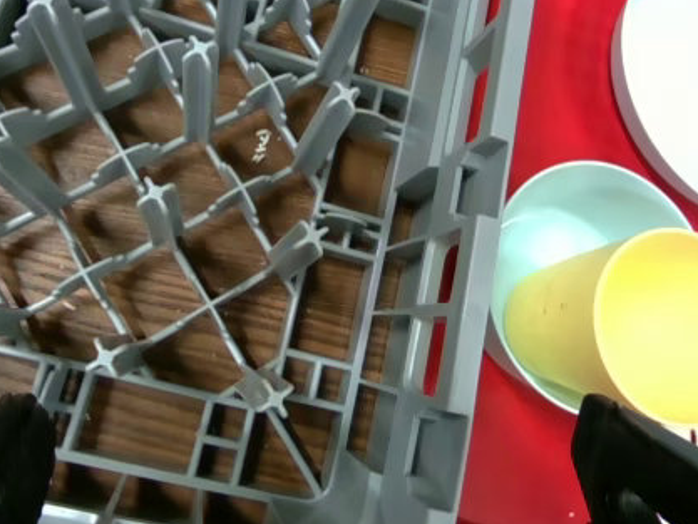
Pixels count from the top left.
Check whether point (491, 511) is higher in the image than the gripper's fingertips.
no
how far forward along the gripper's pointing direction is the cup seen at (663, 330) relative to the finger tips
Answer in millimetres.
121
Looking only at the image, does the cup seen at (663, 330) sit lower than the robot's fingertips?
no
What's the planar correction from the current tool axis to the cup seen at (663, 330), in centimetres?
right: 15.2, down: 7.0
